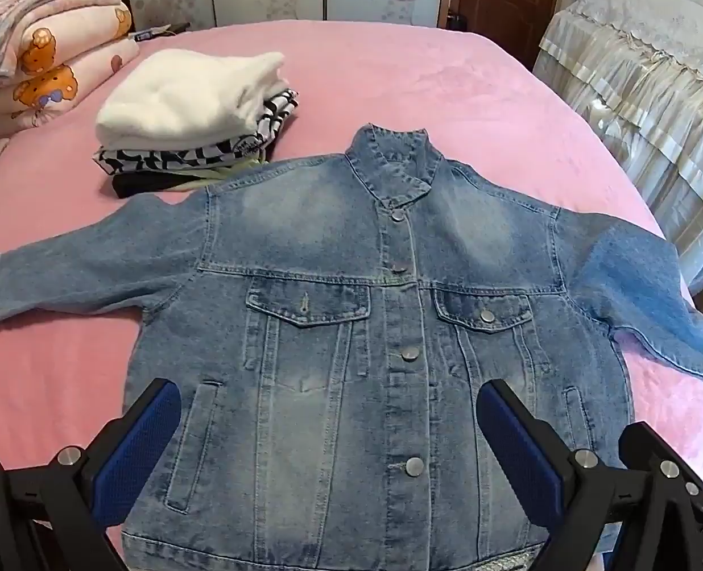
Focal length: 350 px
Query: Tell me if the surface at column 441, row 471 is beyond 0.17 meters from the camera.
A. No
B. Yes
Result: B. Yes
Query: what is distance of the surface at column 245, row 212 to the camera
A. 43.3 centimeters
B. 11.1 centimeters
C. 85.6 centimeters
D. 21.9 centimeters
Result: A. 43.3 centimeters
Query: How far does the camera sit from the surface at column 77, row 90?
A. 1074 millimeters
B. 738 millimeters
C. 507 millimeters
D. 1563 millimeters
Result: B. 738 millimeters
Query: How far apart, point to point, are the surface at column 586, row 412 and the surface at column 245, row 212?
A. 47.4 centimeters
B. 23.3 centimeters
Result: A. 47.4 centimeters
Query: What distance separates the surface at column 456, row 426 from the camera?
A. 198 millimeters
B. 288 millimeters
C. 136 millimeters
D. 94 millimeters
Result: B. 288 millimeters
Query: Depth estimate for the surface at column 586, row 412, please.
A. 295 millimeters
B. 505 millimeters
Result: A. 295 millimeters
